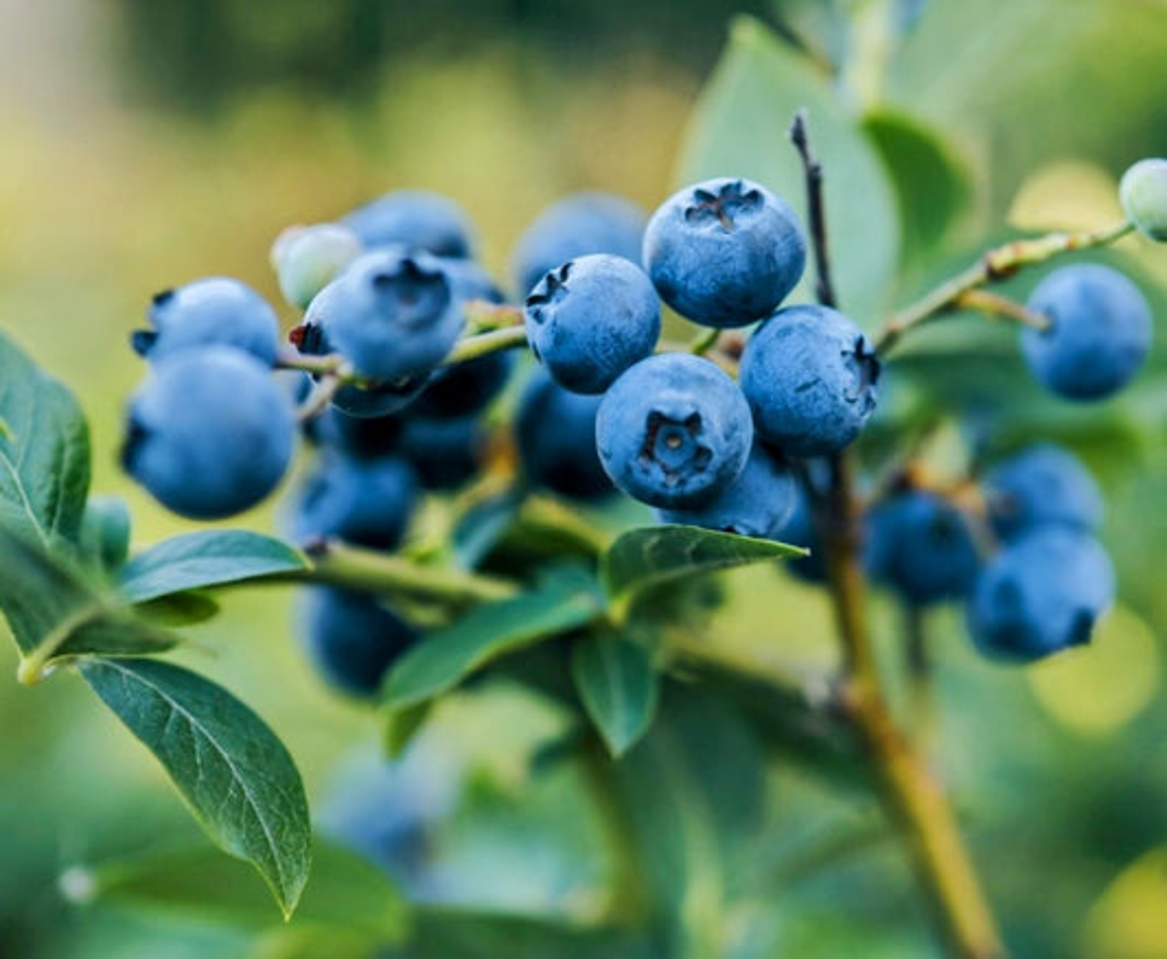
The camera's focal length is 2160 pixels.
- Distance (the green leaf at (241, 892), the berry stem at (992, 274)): 12.0 cm
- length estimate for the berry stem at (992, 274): 3.0 cm
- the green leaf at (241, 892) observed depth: 27.2 cm
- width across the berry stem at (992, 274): 0.3 cm
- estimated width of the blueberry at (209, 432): 1.5 cm
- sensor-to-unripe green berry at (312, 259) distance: 21.7 cm
